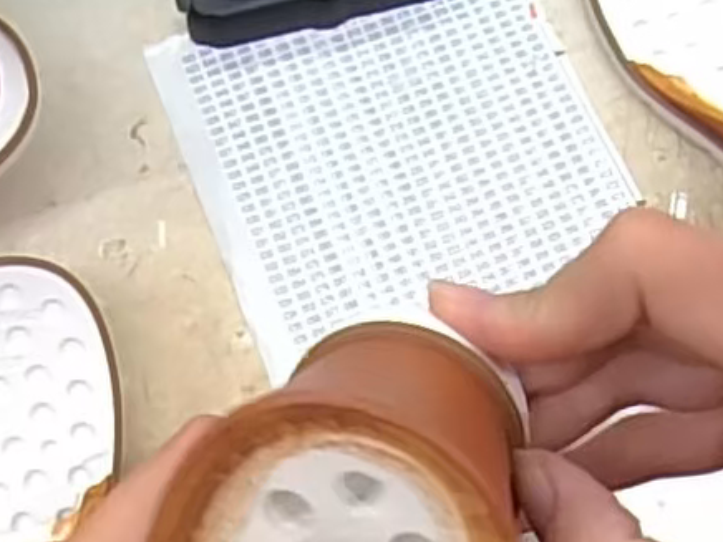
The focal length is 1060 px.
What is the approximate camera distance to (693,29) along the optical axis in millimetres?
415

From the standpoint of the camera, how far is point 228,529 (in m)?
0.183

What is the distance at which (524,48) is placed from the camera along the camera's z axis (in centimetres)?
41.8

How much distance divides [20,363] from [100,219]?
74 mm

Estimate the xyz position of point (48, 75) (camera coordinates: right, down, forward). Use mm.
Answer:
(-124, -78, 413)

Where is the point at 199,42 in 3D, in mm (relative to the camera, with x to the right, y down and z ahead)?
(-64, -91, 414)

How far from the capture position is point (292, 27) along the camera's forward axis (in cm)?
41.7

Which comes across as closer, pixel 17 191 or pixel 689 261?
pixel 689 261

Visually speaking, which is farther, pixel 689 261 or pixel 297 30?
pixel 297 30

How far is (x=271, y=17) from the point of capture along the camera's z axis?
1.342ft

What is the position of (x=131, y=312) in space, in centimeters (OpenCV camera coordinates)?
(-8.5, 1.5, 39.2)

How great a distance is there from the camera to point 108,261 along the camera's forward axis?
1.300 ft

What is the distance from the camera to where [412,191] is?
40.4 centimetres

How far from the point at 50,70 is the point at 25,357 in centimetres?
12.6

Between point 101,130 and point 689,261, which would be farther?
point 101,130

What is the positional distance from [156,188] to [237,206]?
0.033m

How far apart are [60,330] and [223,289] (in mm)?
68

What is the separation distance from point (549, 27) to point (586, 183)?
0.067 m

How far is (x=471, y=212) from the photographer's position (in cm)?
40.2

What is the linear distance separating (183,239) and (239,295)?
0.032 metres

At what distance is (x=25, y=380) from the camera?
1.146 feet
